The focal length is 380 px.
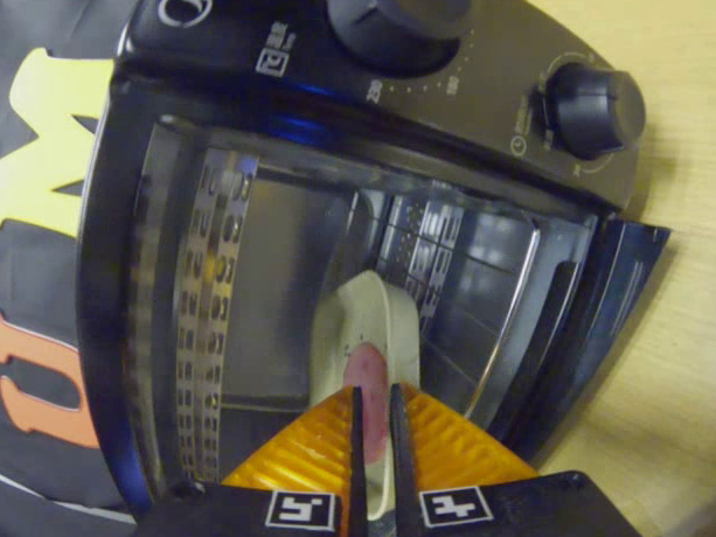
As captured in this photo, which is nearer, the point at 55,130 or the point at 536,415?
the point at 536,415

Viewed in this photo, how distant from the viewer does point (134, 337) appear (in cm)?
9.1

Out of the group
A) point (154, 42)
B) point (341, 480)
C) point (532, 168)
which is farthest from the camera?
point (532, 168)

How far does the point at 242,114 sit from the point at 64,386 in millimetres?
731

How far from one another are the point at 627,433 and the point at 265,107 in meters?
0.198

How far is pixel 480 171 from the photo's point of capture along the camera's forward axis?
3.96 inches

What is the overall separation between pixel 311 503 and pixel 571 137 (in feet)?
0.442

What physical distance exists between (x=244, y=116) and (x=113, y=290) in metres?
0.060

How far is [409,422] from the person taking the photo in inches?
4.55

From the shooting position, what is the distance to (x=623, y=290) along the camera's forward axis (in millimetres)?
120

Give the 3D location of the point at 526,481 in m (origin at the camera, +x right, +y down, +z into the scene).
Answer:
(0.038, 0.058, 0.068)

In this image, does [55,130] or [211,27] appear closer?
[211,27]

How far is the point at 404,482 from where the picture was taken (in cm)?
7.8

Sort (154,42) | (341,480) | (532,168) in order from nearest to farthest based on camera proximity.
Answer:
(154,42) → (341,480) → (532,168)

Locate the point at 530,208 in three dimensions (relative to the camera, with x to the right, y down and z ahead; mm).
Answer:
(58, -22, 116)

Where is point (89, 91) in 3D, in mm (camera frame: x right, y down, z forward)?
(-428, -303, 414)

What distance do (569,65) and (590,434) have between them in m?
0.181

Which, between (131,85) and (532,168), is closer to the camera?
(131,85)

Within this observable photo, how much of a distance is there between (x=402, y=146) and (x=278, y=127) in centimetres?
3.2

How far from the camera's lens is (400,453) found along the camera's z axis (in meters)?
0.095

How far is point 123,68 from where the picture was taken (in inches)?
2.44

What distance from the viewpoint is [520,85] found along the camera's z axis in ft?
0.296

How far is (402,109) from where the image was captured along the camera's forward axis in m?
0.082
